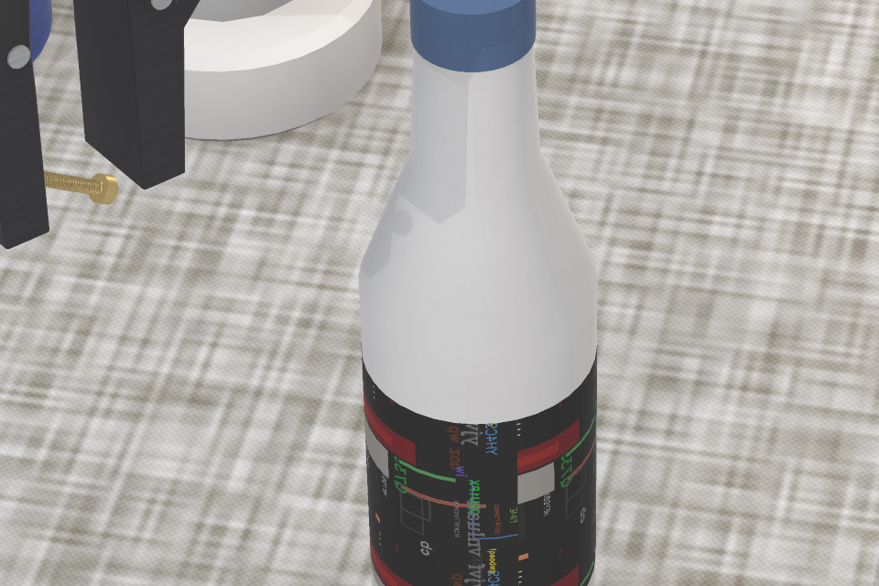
Judging by eye, the bolt at 94,187 is 0.76 meters from the camera.
The distance of the bolt at 94,187 from the point at 219,113 is about 0.50 meters.
Of the point at 524,422 and the point at 219,113, the more remote from the camera is the point at 219,113.
